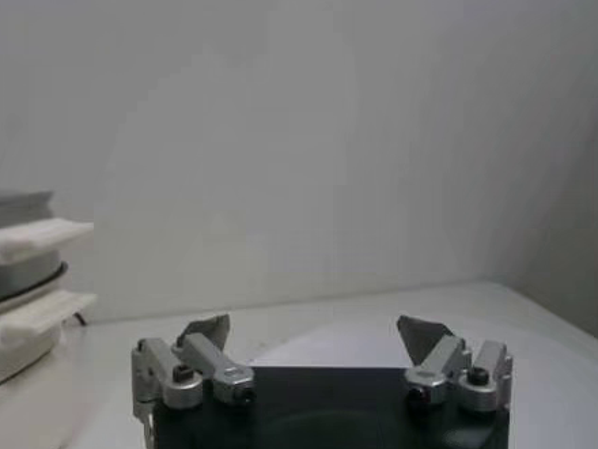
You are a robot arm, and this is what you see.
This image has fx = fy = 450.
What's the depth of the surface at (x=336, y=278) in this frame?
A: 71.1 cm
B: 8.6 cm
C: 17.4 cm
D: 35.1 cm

A

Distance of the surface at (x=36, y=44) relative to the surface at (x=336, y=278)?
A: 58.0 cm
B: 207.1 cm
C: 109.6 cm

A

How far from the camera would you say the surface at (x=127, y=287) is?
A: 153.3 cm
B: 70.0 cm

B

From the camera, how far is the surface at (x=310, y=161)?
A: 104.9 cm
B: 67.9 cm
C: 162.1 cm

B

